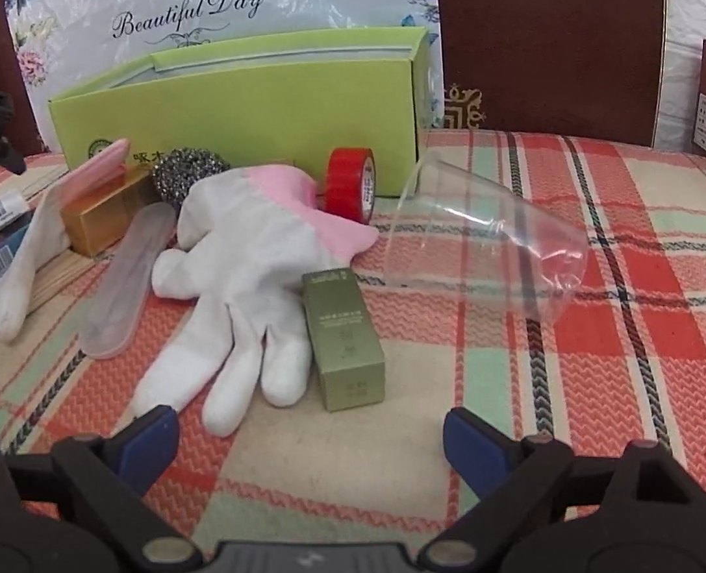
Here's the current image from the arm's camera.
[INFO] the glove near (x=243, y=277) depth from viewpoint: 8.0 in.
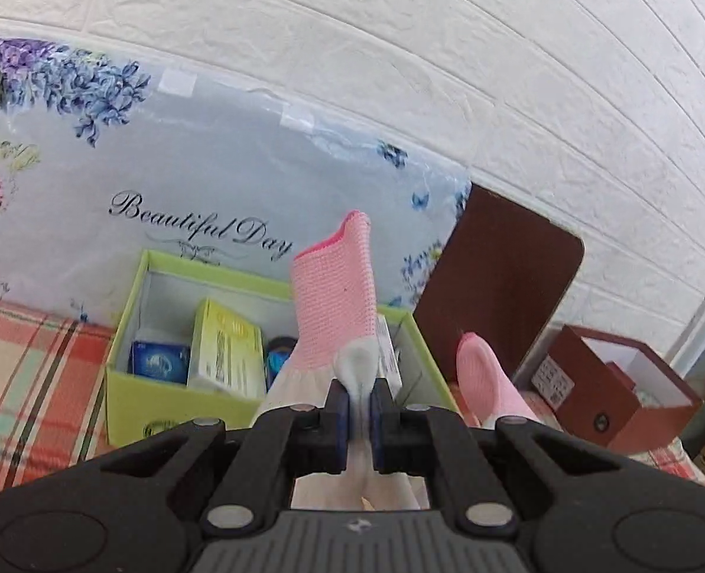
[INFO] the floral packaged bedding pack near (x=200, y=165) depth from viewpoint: 13.8 in.
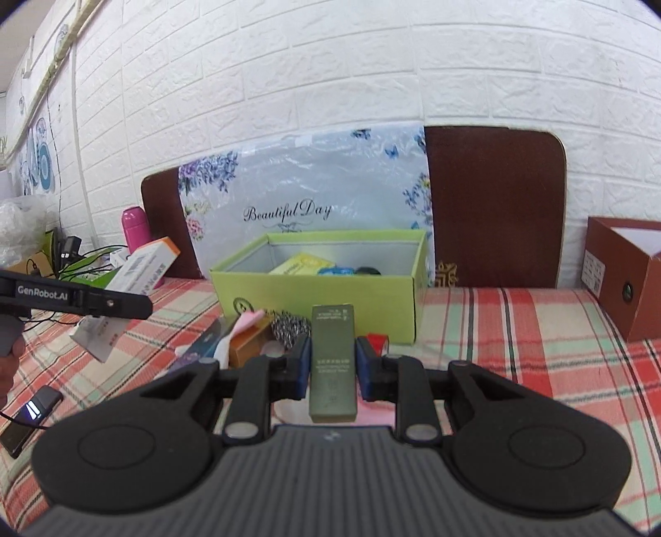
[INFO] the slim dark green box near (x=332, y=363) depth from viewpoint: 4.8 in.
